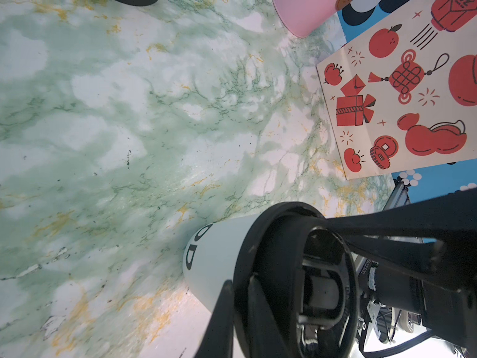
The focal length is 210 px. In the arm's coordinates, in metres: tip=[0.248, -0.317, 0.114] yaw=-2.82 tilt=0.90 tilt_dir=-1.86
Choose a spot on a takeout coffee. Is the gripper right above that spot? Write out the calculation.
Takeout coffee: pixel (212, 256)
Where the gripper would land: (164, 259)
Offset right in the image ≈ 0.013 m
Offset up in the image ≈ 0.008 m
Image right, in the arm's axes = (cos(yaw), sin(yaw)) = (cos(-2.82), sin(-2.82)) = (-0.949, -0.316)
Image up, in the arm's axes = (-sin(yaw), cos(yaw)) = (0.316, -0.949)
Move = offset right * image right + offset up * image up = 0.013 * (-0.949, -0.316) + 0.008 * (0.316, -0.949) = (-0.010, -0.012) m
Goal = tip + move = (0.248, -0.317) + (-0.010, -0.012) = (0.238, -0.329) m
Length of the move = sqrt((-0.010)^2 + (-0.012)^2) = 0.016 m
Lined up (within 0.02 m)? 0.016 < 0.02, so yes
